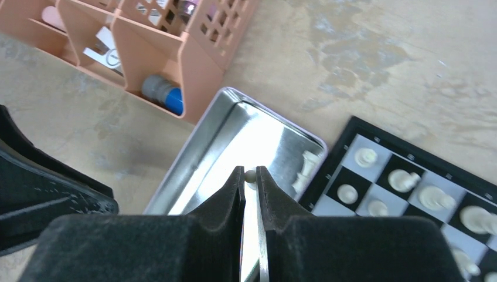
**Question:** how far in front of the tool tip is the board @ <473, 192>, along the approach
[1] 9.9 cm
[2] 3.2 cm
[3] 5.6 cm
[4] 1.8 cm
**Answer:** [4] 1.8 cm

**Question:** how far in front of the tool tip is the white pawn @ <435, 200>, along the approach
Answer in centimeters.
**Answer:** 1.4 cm

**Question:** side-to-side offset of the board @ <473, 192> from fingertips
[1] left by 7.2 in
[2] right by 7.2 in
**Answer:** [2] right by 7.2 in

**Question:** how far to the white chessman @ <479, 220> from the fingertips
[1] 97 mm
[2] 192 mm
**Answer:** [2] 192 mm

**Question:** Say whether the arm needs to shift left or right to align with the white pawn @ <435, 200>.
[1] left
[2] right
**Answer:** [2] right

